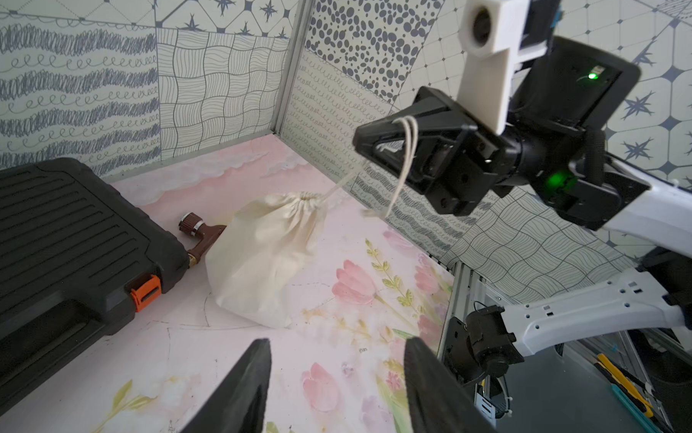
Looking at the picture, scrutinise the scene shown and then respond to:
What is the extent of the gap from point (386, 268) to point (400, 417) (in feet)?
0.941

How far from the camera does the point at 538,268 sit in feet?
2.334

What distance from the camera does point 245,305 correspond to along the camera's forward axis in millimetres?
386

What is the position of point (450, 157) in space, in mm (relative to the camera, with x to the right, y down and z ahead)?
(84, -45, 210)

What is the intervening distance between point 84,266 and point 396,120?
0.416m

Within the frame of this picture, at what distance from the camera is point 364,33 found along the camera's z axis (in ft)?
2.175

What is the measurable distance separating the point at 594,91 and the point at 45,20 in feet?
2.095

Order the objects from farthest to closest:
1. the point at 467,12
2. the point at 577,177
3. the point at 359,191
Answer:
the point at 359,191 → the point at 577,177 → the point at 467,12

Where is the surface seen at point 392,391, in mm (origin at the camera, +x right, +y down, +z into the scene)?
(81, 286, 466)

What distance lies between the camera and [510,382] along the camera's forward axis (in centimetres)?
57.4

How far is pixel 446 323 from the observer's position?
2.021 feet

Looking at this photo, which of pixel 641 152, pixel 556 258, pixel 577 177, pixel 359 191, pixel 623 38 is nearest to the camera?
pixel 577 177

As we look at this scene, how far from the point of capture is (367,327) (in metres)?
0.528

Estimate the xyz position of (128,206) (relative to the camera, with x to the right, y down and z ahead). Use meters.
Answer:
(-0.347, -0.015, 0.398)

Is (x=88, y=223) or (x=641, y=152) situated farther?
(x=641, y=152)

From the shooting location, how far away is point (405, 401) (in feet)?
1.520

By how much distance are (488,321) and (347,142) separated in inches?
23.01

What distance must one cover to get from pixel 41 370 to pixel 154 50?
0.482 meters

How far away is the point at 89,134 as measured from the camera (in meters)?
0.447

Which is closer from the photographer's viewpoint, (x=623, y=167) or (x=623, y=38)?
(x=623, y=167)

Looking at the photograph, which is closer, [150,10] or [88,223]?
[88,223]

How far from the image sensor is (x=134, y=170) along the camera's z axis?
1.816 feet

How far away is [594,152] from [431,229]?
0.585 metres
